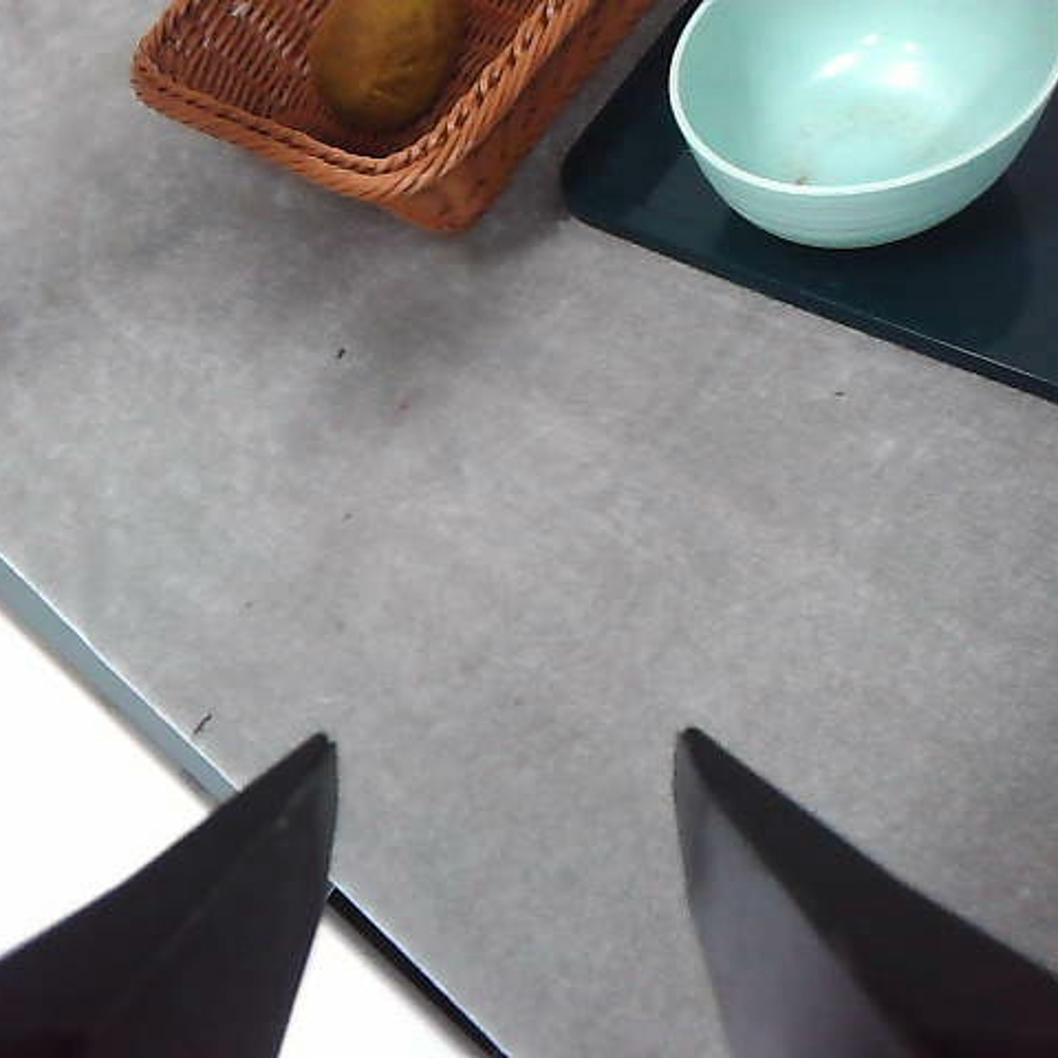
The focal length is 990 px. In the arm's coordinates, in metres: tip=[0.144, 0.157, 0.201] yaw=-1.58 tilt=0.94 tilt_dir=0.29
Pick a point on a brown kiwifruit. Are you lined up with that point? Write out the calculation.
Brown kiwifruit: pixel (384, 54)
Where the gripper would land, going straight down: (740, 942)
Offset right in the image ≈ -0.099 m
Offset up in the image ≈ 0.338 m
Image right, in the arm's axes = (cos(yaw), sin(yaw)) = (cos(-1.58), sin(-1.58)) = (-0.009, -1.000)
Image up, in the arm's axes = (-sin(yaw), cos(yaw)) = (1.000, -0.009)
Move = offset right * image right + offset up * image up = -0.099 * (-0.009, -1.000) + 0.338 * (1.000, -0.009) = (0.339, 0.096) m
Goal = tip + move = (0.144, 0.157) + (0.339, 0.096) = (0.483, 0.253) m
Distance to move = sqrt(0.339^2 + 0.096^2) = 0.352 m
Lined up (within 0.02 m)? 0.352 >= 0.02, so no
